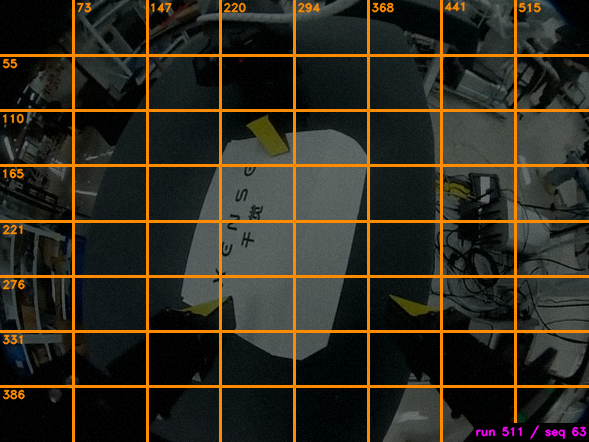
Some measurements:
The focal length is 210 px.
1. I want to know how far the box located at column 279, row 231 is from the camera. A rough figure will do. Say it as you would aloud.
one hundred sixty-eight millimetres
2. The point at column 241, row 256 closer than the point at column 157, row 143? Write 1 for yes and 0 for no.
1
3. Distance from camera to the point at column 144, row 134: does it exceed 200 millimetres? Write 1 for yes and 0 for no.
1
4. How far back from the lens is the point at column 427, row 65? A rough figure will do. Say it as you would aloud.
one thousand twenty-five millimetres
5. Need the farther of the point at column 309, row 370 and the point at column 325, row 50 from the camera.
the point at column 325, row 50
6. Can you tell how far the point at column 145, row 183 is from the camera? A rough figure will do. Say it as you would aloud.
three hundred twenty millimetres
